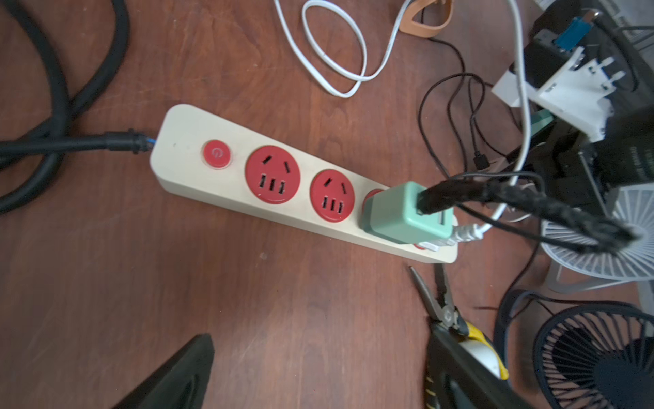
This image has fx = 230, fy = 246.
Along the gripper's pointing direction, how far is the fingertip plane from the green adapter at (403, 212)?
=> 55 millimetres or so.
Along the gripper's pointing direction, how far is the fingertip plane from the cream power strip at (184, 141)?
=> 69 millimetres or so.
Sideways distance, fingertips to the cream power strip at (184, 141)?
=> Maybe 77 millimetres left.
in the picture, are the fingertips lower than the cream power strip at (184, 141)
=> Yes.
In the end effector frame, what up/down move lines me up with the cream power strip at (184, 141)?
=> The cream power strip at (184, 141) is 62 millimetres up.
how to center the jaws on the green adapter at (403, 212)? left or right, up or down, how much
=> Shift 47 millimetres right and 27 millimetres up.
